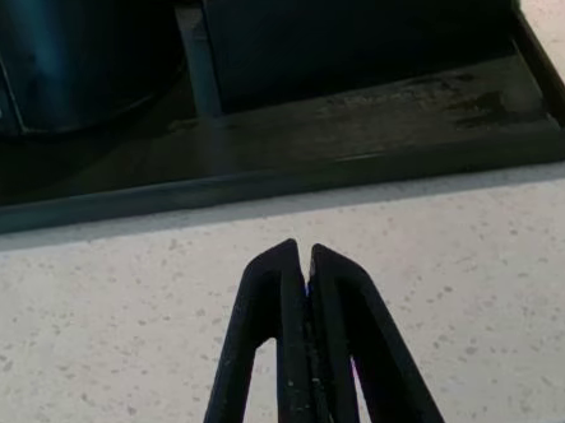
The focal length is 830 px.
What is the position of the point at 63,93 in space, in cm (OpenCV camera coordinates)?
(-11.8, -6.3, 45.5)

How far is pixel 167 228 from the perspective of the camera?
395 millimetres

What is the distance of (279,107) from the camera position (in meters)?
0.46

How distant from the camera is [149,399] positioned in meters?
0.31

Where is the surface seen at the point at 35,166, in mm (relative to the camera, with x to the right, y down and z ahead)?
(-133, -24, 448)

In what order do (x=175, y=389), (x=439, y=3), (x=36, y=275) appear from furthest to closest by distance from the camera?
(x=439, y=3), (x=36, y=275), (x=175, y=389)

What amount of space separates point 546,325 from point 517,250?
0.144ft

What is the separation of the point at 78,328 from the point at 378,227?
0.455 feet

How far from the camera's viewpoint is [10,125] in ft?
1.53

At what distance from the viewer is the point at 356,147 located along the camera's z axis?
0.42m

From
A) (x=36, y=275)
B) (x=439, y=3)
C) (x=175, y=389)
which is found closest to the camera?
(x=175, y=389)

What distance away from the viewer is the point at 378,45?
0.47 metres

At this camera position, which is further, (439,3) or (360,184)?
(439,3)

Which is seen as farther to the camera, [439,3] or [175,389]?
[439,3]

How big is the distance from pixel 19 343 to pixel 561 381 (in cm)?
21.7

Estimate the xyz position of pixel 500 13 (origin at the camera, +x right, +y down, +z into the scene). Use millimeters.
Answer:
(116, -104, 470)

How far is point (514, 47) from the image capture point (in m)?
0.47

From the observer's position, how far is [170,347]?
1.090 feet

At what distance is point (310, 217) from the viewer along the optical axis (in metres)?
0.39

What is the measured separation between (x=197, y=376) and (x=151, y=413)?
23 mm

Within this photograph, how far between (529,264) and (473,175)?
0.214ft

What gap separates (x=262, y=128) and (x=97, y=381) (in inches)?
6.96

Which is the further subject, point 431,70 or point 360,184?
point 431,70
